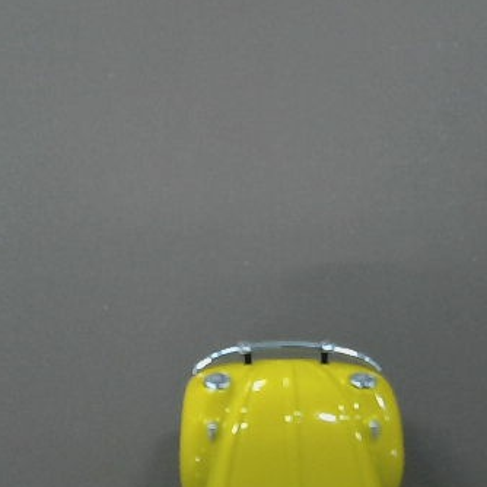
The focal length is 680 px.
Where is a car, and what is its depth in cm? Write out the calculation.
Position in the image: (292, 435)
Edge pixels: (181, 476), (401, 476)
Size in the image = 401 - 181 = 220 px
True size: about 4.6 cm
Distance = focal length * true size / size in the image = 680 * 4.6 / 220 = 14.2 cm
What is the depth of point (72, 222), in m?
0.20
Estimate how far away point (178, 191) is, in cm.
20.3
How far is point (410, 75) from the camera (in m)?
0.22
